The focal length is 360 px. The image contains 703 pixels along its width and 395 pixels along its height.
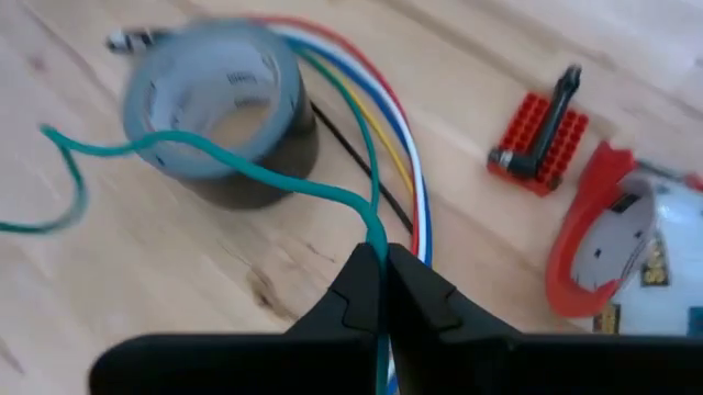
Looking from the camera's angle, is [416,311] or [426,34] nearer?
[416,311]

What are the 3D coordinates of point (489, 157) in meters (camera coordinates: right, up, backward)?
(0.094, 0.025, -0.239)

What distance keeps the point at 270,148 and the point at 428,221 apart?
0.381 feet

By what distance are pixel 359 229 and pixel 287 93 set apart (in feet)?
0.34

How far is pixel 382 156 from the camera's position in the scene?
0.27 meters

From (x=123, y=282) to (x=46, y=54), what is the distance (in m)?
0.24

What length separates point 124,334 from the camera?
0.797 feet

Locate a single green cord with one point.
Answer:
(264, 170)

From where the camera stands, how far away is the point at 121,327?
24.4cm

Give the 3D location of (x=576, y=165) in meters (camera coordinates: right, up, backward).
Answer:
(0.162, 0.021, -0.253)

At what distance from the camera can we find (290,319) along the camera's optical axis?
237 millimetres

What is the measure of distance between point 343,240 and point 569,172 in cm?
16.8

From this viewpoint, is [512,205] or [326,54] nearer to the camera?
[512,205]

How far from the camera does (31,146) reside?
29.7 cm

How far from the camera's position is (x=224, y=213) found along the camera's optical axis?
0.866 ft

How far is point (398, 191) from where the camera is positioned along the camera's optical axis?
0.26m

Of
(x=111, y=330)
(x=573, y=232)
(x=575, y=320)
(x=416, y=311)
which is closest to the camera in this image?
(x=416, y=311)

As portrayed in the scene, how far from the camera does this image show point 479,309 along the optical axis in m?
0.07
